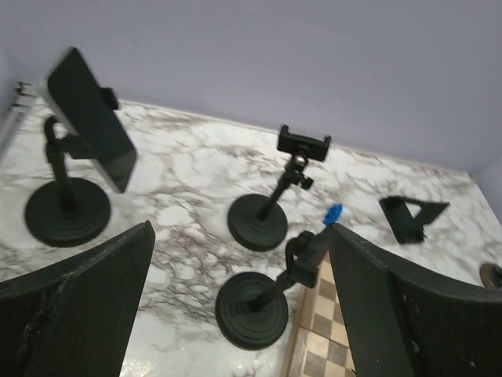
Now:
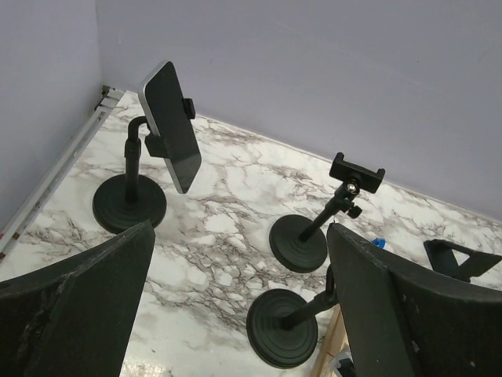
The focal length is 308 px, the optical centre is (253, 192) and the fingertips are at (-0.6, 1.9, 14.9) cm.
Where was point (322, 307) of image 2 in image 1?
[286, 285]
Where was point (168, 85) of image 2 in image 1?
[76, 75]
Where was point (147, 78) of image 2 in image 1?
[49, 71]
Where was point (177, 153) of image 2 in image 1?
[105, 151]
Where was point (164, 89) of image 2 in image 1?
[72, 81]
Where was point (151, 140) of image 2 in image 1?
[70, 141]
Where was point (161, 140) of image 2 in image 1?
[81, 140]
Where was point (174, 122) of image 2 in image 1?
[94, 116]
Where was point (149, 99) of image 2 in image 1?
[55, 94]
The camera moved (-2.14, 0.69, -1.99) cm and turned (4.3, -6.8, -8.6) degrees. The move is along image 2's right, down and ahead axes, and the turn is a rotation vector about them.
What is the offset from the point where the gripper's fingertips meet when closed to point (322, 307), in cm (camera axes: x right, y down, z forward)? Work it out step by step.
Match in image 1: (286, 285)
Lens distortion: small, but the shift is too small to rely on once the turn is undone
Depth ≈ 36.0 cm
Right of the camera = (x - centre x) · depth / focal length = (322 - 253) · 36.0 / 308 = 8.1 cm
Down from the camera = (y - centre y) · depth / focal length = (307 - 192) · 36.0 / 308 = 13.4 cm
Offset = (right, down, depth) - fingertips = (8.1, 13.4, 36.0) - (-0.6, 1.9, 14.9) = (8.7, 11.5, 21.1) cm
Would the fingertips close on that exact spot? no
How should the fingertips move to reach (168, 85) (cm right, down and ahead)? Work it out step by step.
Match in image 1: (76, 75)
Lens distortion: small
Corrected for the turn = (76, 75) rotated by (-4.3, 6.8, 8.6) degrees = (141, 86)
Parallax in x = 141 - 168 = -27 px
Pixels from centre = 141 - 253 = -112 px
Depth = (focal length · move right - pixels from centre · move ahead) / parallax = (308 · (-2.14) - (-112) · (-1.99)) / (-27) = (-659.12 - 222.88) / (-27) = -882 / (-27) = 32.7 cm
Right of the camera = (x - centre x) · depth / focal length = (168 - 253) · 32.7 / 308 = -9.0 cm
Down from the camera = (y - centre y) · depth / focal length = (85 - 192) · 32.7 / 308 = -11.4 cm
Offset = (right, down, depth) - fingertips = (-9.0, -11.4, 32.7) - (-0.6, 1.9, 14.9) = (-8.4, -13.3, 17.8) cm
Would the fingertips close on that exact spot? no
